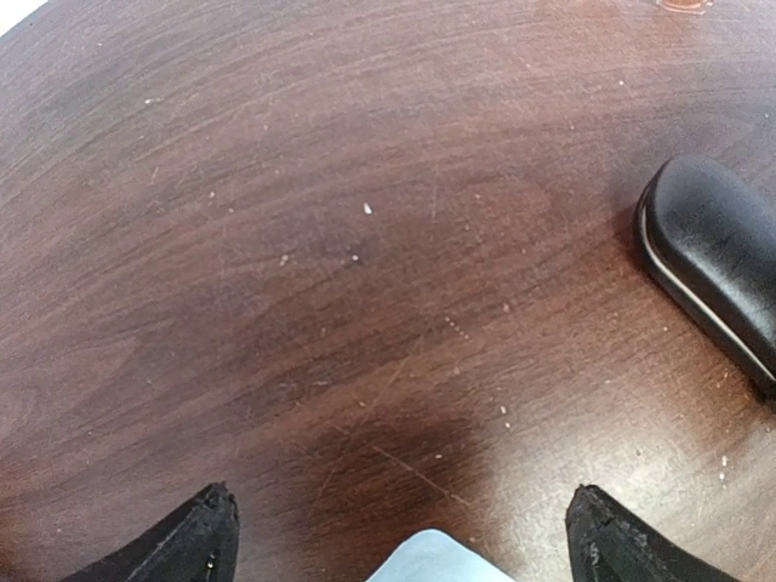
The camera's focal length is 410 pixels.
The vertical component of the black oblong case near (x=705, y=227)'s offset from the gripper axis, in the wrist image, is 6.1cm up.
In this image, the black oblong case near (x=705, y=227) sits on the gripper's right.
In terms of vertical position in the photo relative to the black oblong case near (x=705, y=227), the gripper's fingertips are further down.
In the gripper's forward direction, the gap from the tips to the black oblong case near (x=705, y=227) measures 6.8cm.
